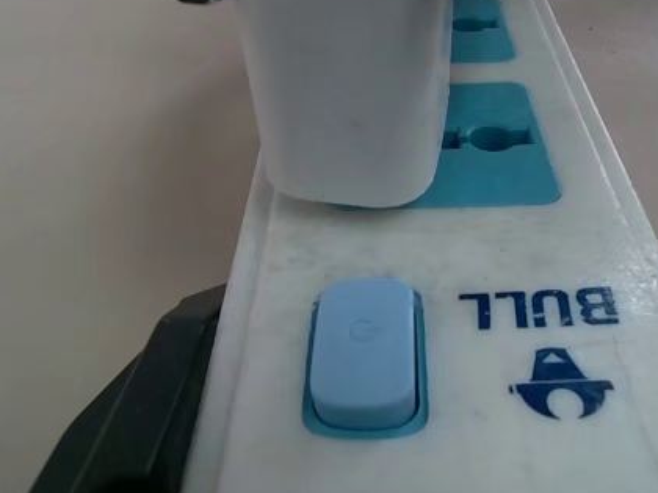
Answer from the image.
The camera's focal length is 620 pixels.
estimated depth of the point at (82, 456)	6.3cm.
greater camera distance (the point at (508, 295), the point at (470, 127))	The point at (470, 127).
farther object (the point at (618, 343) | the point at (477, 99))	The point at (477, 99).
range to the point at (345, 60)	6.9cm.
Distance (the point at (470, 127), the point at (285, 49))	4.1cm.
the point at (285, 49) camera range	7.0cm.
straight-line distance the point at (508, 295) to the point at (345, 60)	3.4cm.
